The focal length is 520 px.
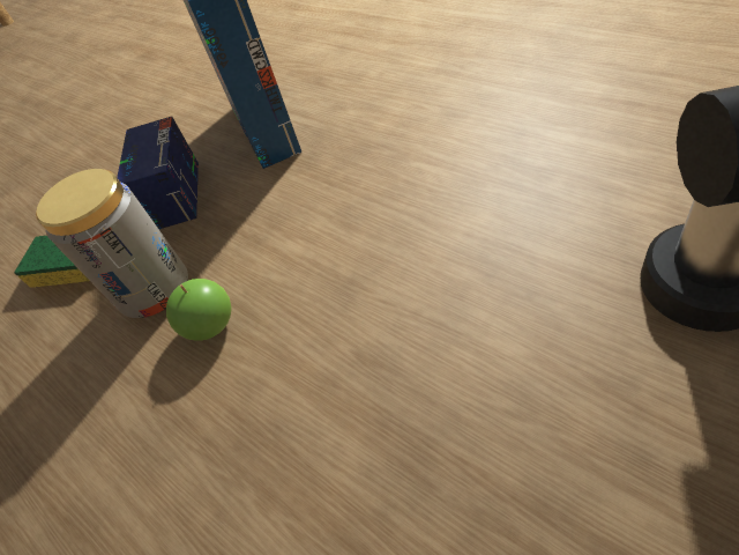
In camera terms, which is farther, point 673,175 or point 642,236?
point 673,175

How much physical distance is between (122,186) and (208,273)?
0.131 metres

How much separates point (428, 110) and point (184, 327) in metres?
0.425

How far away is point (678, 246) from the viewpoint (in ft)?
1.400

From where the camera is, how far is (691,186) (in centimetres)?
36.4

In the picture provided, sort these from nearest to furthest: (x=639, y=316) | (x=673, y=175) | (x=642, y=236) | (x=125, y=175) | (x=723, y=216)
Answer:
(x=723, y=216) < (x=639, y=316) < (x=642, y=236) < (x=673, y=175) < (x=125, y=175)

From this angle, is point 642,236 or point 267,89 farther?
point 267,89

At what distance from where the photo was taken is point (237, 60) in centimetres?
58.3

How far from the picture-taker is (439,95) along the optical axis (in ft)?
2.347

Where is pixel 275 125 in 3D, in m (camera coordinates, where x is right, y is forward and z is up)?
(-0.118, 0.654, 0.190)

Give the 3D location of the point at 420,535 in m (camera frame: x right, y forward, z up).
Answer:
(0.037, 0.374, -0.184)

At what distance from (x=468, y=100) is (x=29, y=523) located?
2.163 feet

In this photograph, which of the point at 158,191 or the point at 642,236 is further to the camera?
the point at 158,191

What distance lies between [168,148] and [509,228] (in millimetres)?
406

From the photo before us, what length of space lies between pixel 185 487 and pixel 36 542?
0.128 m

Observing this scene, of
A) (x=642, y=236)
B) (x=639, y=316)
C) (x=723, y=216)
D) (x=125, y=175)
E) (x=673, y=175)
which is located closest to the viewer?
(x=723, y=216)

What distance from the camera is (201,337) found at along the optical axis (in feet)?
1.639

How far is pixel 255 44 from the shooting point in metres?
0.579

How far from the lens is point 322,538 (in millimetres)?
386

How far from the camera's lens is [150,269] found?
1.710 ft

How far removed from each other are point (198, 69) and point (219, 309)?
58.8 cm

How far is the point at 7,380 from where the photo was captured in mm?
544

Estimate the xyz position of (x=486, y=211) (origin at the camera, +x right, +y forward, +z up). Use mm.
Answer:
(126, 561, 71)
